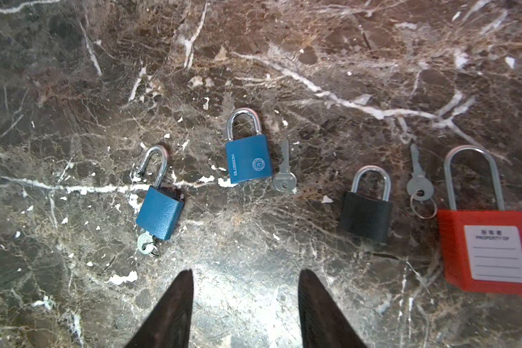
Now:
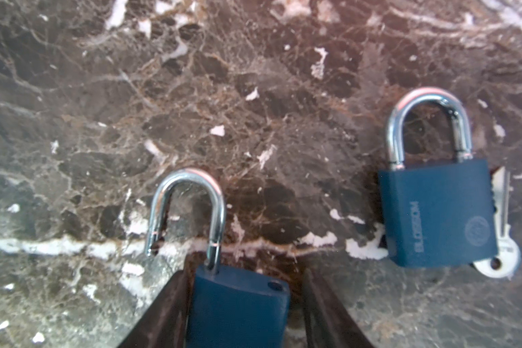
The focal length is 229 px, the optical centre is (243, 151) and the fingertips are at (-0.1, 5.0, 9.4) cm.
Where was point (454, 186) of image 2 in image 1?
[249, 145]
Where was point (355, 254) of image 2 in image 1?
[222, 185]
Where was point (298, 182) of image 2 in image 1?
[198, 154]
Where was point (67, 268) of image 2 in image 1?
[110, 197]
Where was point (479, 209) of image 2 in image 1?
[259, 154]
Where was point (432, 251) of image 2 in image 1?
[240, 174]
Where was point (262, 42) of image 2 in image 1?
[184, 98]
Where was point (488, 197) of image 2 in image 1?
[266, 150]
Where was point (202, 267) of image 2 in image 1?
[153, 186]
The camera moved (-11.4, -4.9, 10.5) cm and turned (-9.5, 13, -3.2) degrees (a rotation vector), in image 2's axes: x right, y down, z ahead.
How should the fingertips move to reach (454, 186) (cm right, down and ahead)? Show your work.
Match in image 1: (249, 145)
Lens distortion: small
Corrected for the turn = (249, 145) rotated by (9.5, -13, 3.2) degrees = (197, 105)
Parallax in x = 197 - 454 = -257 px
Pixels from centre = 197 - 243 = -46 px
Depth = (focal length * move right - pixels from centre * move ahead) / parallax = (229 * (-11.4) - (-46) * 10.5) / (-257) = (-2610.6 - (-483)) / (-257) = -2127.6 / (-257) = 8.3 cm
Right of the camera = (x - centre x) * depth / focal length = (454 - 243) * 8.3 / 229 = 7.6 cm
Down from the camera = (y - centre y) * depth / focal length = (186 - 151) * 8.3 / 229 = 1.3 cm
From the fingertips = (right, down, depth) - fingertips = (7.6, 1.3, 8.3) - (-0.1, 5.0, 9.4) = (7.7, -3.7, -1.1) cm
Between the fingers? no
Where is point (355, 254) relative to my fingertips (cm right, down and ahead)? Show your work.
Match in image 1: (222, 185)
Lens distortion: small
Corrected for the turn = (222, 185) rotated by (9.5, -13, 3.2) degrees = (167, 145)
Parallax in x = 167 - 355 = -188 px
Pixels from centre = 167 - 243 = -76 px
Depth = (focal length * move right - pixels from centre * move ahead) / parallax = (229 * (-11.4) - (-76) * 10.5) / (-188) = (-2610.6 - (-798)) / (-188) = -1812.6 / (-188) = 9.6 cm
Right of the camera ~ 4.7 cm
Down from the camera ~ 4.0 cm
From the fingertips = (right, down, depth) - fingertips = (4.7, 4.0, 9.6) - (-0.1, 5.0, 9.4) = (4.8, -1.0, 0.2) cm
Between the fingers? maybe
